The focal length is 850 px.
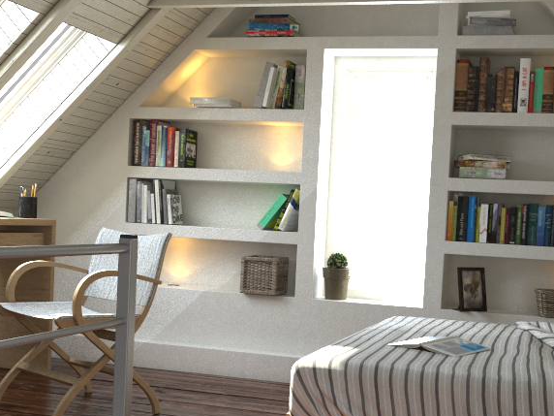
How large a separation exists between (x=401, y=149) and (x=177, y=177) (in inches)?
49.5

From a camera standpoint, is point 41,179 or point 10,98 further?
point 41,179

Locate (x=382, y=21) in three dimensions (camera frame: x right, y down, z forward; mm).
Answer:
(570, -1002, 4644)

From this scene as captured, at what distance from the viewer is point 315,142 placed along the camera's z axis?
4544 millimetres

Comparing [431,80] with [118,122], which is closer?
[431,80]

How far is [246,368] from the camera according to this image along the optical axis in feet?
15.0

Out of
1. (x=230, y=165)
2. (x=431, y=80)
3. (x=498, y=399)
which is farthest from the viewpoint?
(x=230, y=165)

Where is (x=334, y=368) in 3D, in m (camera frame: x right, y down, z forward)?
(0.17, 0.49, 2.55)

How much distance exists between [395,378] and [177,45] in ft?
9.39

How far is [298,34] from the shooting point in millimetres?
4706

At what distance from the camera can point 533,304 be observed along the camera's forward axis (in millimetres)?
4327

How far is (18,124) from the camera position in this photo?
181 inches

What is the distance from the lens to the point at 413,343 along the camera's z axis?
9.32 feet

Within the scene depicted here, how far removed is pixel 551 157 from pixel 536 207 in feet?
1.01

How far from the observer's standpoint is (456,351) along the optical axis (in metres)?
2.76

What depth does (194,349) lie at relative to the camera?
467 centimetres

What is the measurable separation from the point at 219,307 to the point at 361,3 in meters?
1.81

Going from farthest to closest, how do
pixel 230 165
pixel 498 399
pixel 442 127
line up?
pixel 230 165 > pixel 442 127 > pixel 498 399

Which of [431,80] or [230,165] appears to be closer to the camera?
[431,80]

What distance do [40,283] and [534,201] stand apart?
261 cm

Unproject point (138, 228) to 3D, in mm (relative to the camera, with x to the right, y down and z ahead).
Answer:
(-783, 119, 4889)

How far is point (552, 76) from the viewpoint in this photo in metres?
4.17

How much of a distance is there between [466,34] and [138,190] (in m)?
2.00
